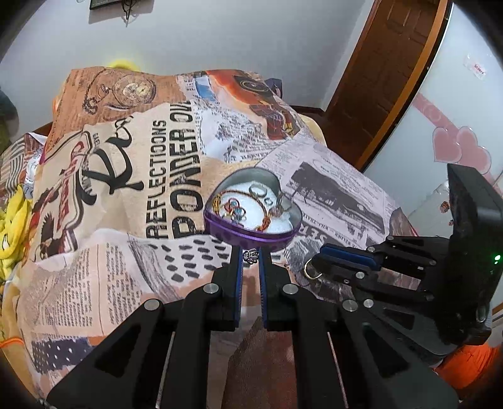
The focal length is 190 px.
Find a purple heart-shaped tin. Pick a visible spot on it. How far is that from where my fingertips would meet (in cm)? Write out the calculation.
Where the fingertips would meet: pixel (251, 253), depth ≈ 13.1 cm
Purple heart-shaped tin: pixel (252, 238), depth ≈ 17.9 cm
Ahead = object depth − fingertip depth = 17.9 − 13.1 = 4.8 cm
Right of the fingertips ≈ 0.0 cm
Down from the fingertips ≈ -0.1 cm
Total distance = √(ahead² + right² + down²) = √(4.8² + 0.0² + (-0.1)²) = 4.8 cm
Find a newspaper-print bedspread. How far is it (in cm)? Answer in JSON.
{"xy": [132, 176], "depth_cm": 20.8}
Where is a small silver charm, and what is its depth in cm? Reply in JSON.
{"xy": [250, 257], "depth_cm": 16.5}
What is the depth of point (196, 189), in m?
0.223
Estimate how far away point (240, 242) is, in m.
0.186
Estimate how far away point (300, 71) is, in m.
1.475
